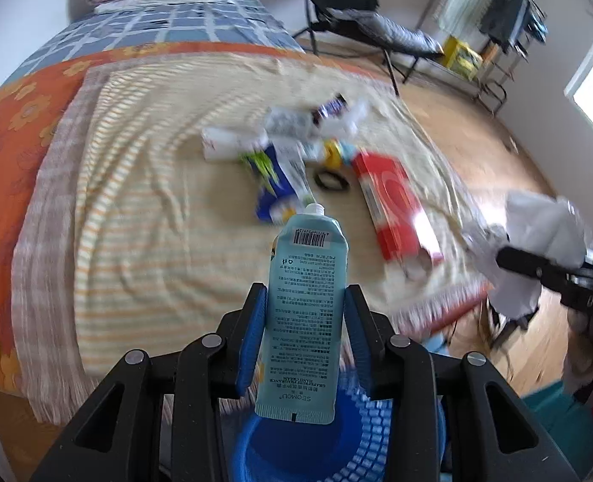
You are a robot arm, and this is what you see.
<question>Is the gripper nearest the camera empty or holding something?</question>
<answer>Holding something.</answer>
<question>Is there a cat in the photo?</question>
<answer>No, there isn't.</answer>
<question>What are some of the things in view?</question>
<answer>A light blue tube, a red box, a blue packet, a black ring, a blue basket and a chair.</answer>
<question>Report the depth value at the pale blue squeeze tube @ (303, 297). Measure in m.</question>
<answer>0.115 m</answer>
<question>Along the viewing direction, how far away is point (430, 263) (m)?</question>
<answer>0.266 m</answer>
